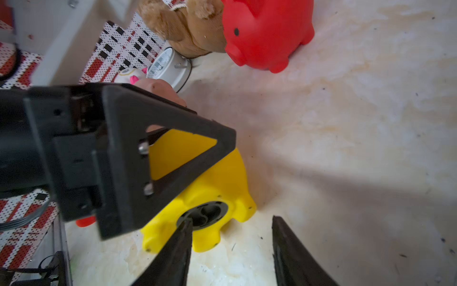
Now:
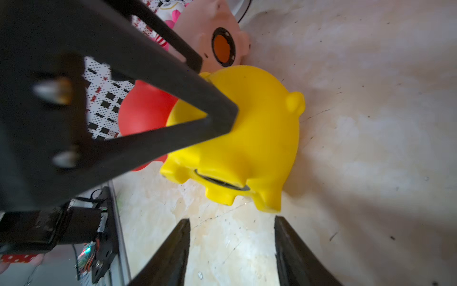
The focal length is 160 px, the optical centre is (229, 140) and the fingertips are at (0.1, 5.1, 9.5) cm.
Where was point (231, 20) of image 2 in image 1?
[168, 92]
